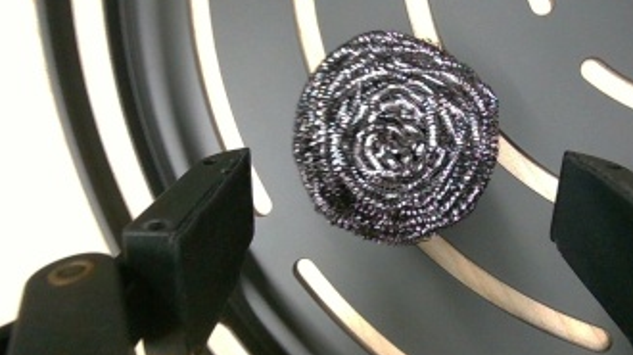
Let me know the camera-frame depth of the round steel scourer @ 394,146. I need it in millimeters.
It's 112 mm away.
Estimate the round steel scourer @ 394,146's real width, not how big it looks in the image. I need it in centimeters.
Around 5.8 cm, I'd say.
